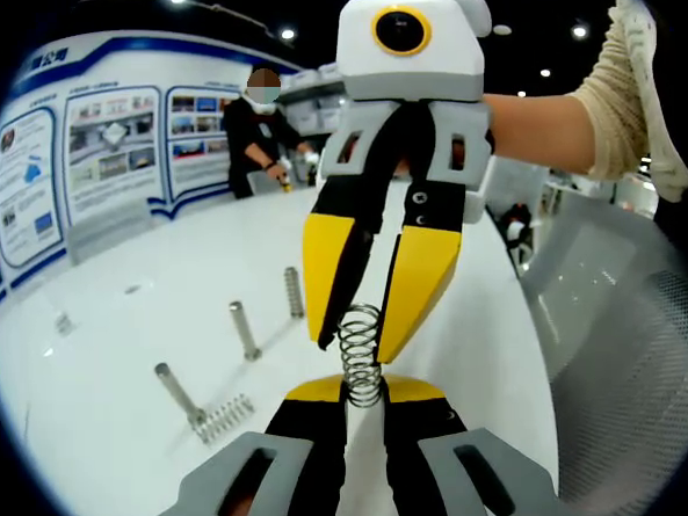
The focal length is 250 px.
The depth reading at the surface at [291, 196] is 1119 mm.
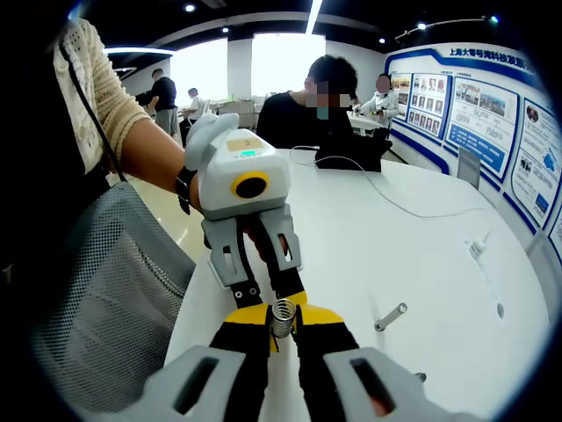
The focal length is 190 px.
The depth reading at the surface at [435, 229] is 335 mm.
